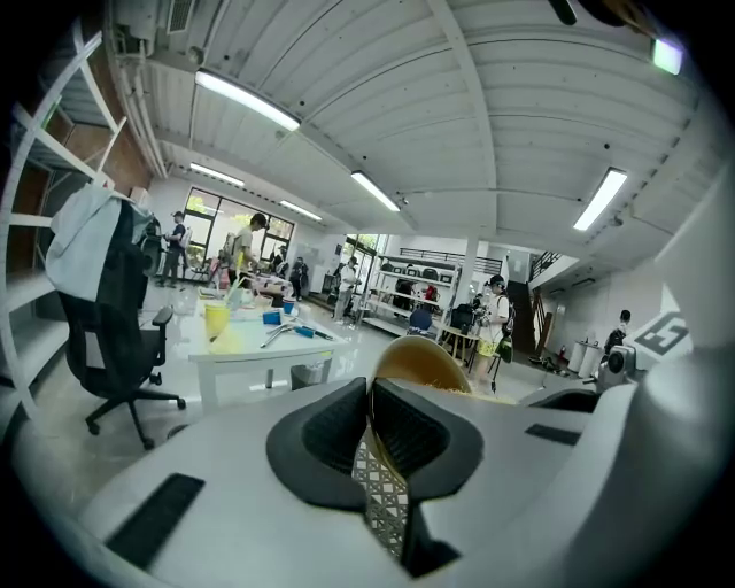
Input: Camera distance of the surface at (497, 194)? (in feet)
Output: Around 7 feet.
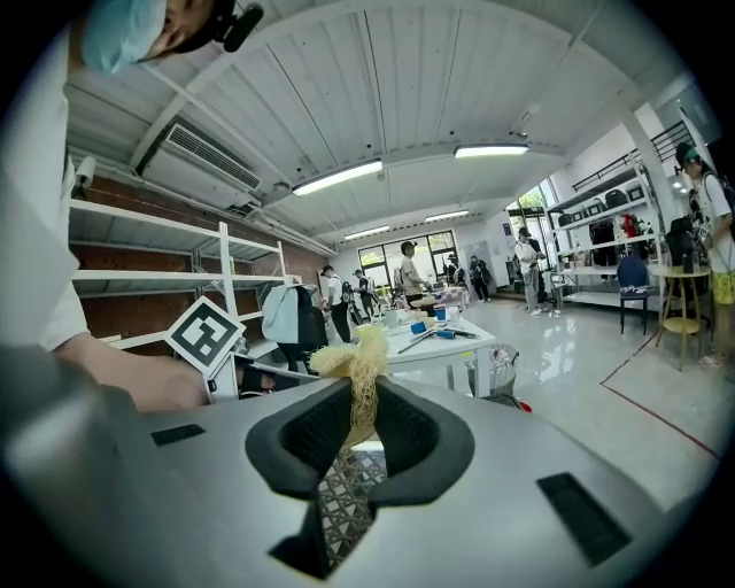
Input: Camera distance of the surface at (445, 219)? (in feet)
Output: Around 15 feet.
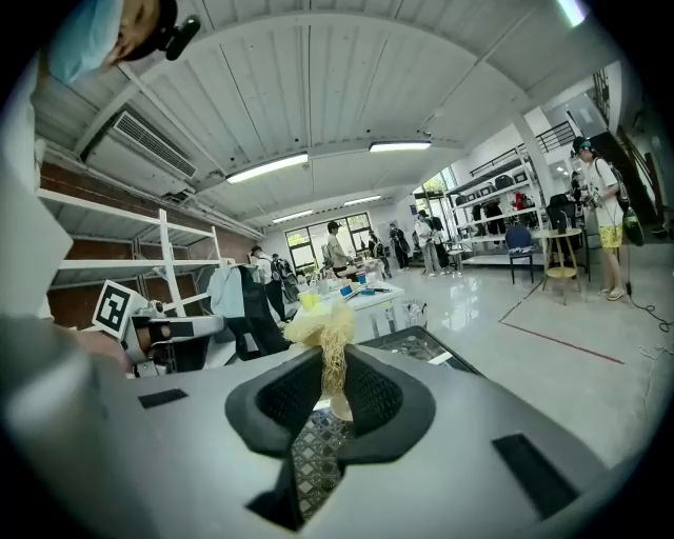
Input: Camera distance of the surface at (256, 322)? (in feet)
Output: Around 4 feet.
